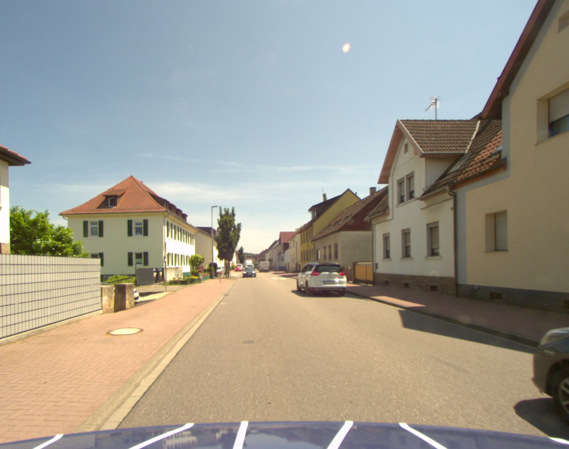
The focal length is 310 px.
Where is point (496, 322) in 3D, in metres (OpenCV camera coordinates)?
(5.33, 2.57, 8.42)

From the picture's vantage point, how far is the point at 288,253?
7305 centimetres

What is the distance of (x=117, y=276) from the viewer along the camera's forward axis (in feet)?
85.2

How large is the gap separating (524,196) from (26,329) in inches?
541

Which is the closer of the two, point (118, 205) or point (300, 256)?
point (118, 205)

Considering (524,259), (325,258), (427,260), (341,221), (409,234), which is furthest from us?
(325,258)

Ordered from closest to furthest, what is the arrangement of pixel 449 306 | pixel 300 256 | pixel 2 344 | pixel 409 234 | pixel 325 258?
1. pixel 2 344
2. pixel 449 306
3. pixel 409 234
4. pixel 325 258
5. pixel 300 256

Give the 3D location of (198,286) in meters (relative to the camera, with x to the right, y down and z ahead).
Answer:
(-6.76, 4.77, 22.80)

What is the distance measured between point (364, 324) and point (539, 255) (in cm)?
549

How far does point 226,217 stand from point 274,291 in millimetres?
18385

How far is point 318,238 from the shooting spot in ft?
122

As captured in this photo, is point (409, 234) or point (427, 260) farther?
point (409, 234)

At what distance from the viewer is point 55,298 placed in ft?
22.0

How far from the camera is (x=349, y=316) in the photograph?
9647 millimetres

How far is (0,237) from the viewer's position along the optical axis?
10812 millimetres

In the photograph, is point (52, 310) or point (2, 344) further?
point (52, 310)

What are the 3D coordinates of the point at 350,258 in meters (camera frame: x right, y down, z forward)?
(5.84, 3.21, 29.14)

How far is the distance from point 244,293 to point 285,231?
61.3 meters

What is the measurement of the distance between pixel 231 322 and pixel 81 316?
4.21 m

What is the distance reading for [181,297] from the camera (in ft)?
50.4

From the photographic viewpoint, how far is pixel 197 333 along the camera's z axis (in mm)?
7188

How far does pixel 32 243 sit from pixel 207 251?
4062 cm

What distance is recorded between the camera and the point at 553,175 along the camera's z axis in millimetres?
9652
